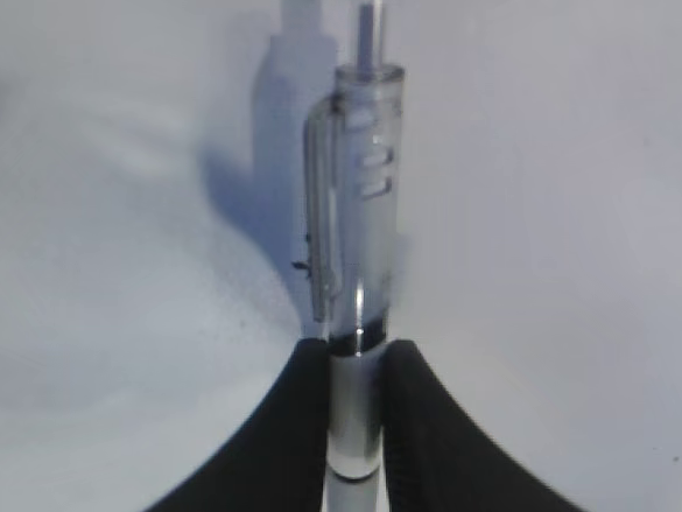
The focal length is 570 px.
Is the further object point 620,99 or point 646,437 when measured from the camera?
point 646,437

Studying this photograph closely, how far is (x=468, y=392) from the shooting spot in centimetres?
15.0

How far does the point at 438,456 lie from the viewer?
0.078 meters

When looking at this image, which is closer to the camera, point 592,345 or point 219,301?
point 219,301

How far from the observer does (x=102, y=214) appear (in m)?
0.112

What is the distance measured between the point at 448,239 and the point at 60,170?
0.258ft

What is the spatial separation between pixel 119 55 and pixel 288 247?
4.8 cm

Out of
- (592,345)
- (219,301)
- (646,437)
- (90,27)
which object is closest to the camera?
(90,27)

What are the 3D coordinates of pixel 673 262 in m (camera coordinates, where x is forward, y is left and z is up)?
(0.135, -0.078, -0.002)

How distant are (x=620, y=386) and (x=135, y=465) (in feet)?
0.419

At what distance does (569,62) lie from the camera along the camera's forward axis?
0.351 ft

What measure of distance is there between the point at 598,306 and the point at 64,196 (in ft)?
0.397

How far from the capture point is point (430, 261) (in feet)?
0.418

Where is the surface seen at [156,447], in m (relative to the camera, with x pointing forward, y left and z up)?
(0.147, 0.046, -0.048)

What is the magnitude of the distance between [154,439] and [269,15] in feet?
0.343

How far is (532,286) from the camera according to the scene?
0.441ft

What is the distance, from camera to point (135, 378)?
135 millimetres

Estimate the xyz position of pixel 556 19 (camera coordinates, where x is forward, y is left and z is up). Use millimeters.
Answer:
(103, -39, 43)

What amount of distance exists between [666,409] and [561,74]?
10.6cm

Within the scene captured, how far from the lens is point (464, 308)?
136mm

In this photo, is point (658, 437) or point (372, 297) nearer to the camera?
point (372, 297)

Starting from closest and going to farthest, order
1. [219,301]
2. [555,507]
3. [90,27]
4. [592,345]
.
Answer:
[555,507] < [90,27] < [219,301] < [592,345]

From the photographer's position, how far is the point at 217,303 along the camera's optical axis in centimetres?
12.6
